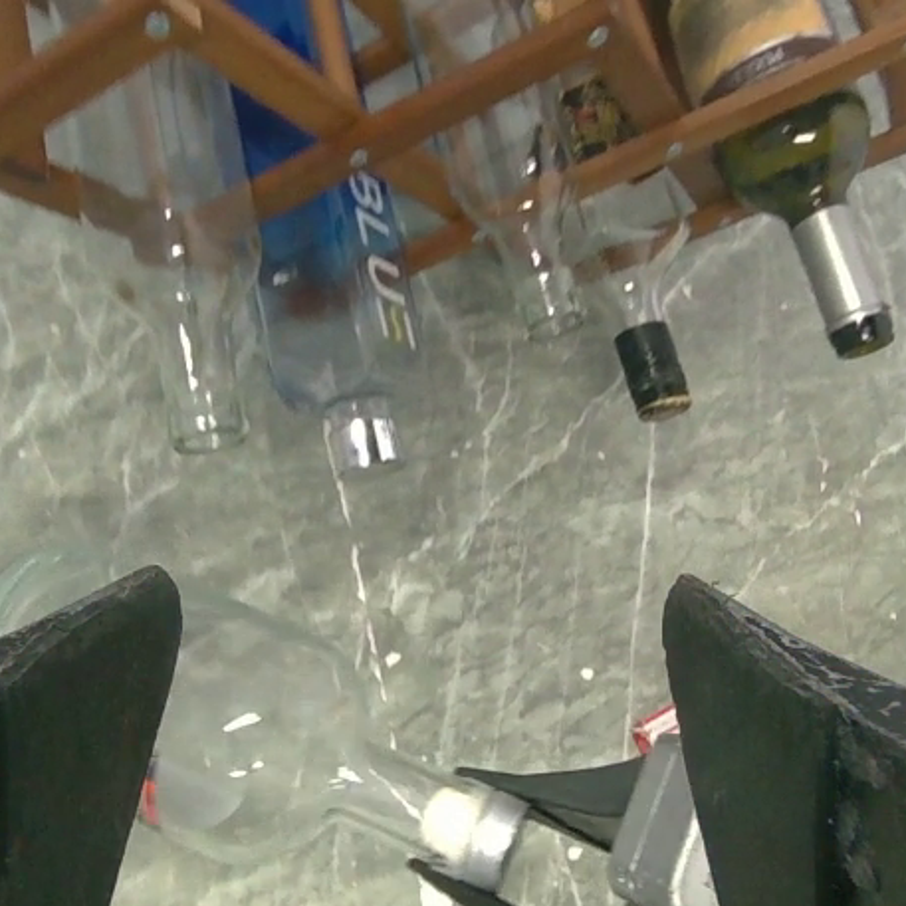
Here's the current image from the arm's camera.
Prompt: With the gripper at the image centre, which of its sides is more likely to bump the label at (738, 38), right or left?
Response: right

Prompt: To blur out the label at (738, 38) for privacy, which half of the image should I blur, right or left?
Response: right

